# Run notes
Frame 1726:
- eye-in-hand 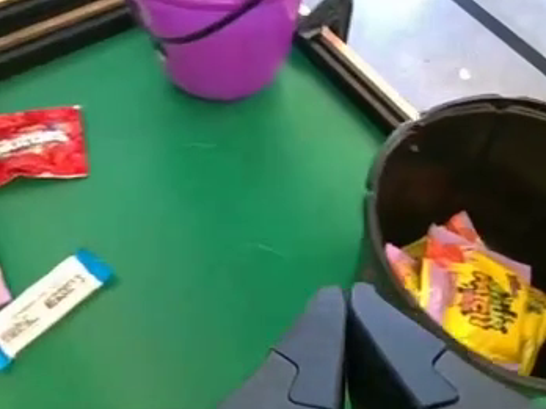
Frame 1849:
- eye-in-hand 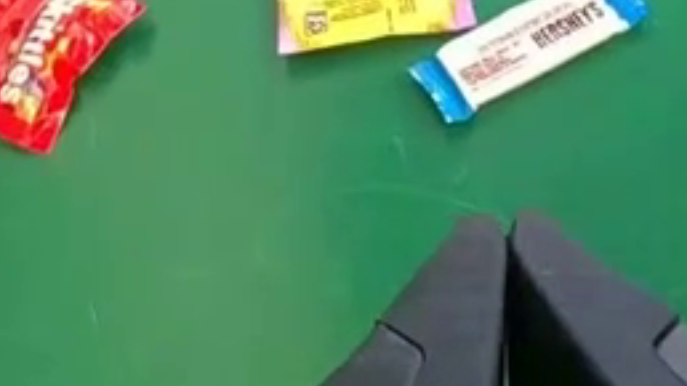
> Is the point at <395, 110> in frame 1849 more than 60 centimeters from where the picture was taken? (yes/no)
No
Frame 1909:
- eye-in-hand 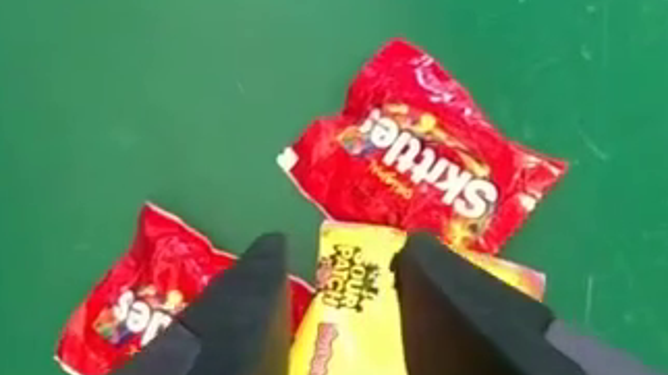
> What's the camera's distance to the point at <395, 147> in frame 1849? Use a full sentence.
The distance between the lens and the point at <395, 147> in frame 1849 is 33.3 centimeters.
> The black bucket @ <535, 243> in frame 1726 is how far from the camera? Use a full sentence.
The black bucket @ <535, 243> in frame 1726 has a depth from the camera of 36.0 centimeters.
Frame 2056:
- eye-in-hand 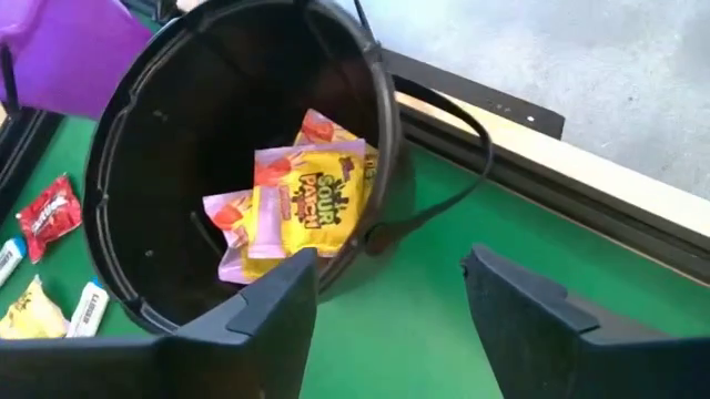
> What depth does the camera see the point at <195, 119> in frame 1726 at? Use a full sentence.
The distance from the camera to the point at <195, 119> in frame 1726 is 45.2 centimeters.
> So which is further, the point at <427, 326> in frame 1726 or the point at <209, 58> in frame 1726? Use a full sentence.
Between the point at <427, 326> in frame 1726 and the point at <209, 58> in frame 1726, the object deeper in the scene is the point at <209, 58> in frame 1726.
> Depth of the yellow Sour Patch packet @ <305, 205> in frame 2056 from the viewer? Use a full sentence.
The yellow Sour Patch packet @ <305, 205> in frame 2056 has a depth from the camera of 24.6 centimeters.
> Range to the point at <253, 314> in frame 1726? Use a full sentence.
The camera is separated from the point at <253, 314> in frame 1726 by 36.3 centimeters.
